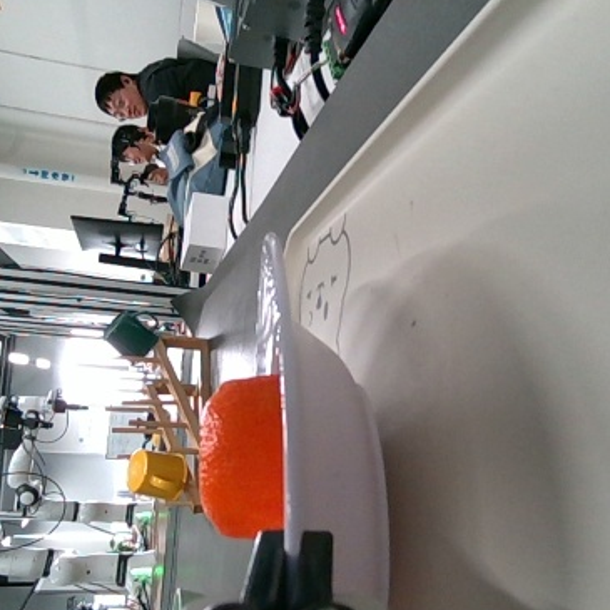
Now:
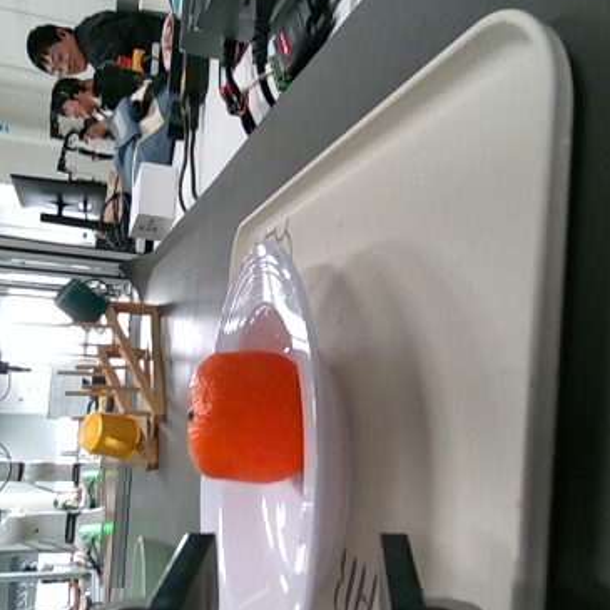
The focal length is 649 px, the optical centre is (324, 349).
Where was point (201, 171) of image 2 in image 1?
[252, 194]
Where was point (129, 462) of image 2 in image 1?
[176, 503]
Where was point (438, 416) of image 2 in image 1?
[578, 440]
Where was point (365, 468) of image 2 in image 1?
[454, 517]
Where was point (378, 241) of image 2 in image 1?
[467, 210]
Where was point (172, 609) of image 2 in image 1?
on the gripper
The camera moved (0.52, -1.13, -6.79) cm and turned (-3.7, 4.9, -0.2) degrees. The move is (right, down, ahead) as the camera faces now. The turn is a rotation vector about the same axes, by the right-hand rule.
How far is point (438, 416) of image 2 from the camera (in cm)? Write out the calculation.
Same point in image 1: (578, 440)
Lens distortion: small
Without the rotation = (578, 440) rotated by (3.7, -4.9, 0.2) degrees = (514, 396)
Shift in x = 514 - 438 = 76 px
Pixels from centre = 514 - 324 = 190 px
Depth = (focal length * move right - pixels from centre * move ahead) / shift = (649 * 0.52 - 190 * (-6.79)) / 76 = (337.48 - (-1290.1)) / 76 = 1627.58 / 76 = 21.4 cm
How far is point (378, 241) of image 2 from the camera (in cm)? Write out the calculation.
Same point in image 1: (467, 210)
Lens distortion: small
Without the rotation = (467, 210) rotated by (3.7, -4.9, 0.2) degrees = (412, 168)
Shift in y = 168 - 241 = -73 px
Pixels from centre = 168 - 349 = -181 px
Depth = (focal length * move down - pixels from centre * move ahead) / shift = (649 * (-1.13) - (-181) * (-6.79)) / (-73) = (-733.37 - 1228.99) / (-73) = -1962.36 / (-73) = 26.9 cm
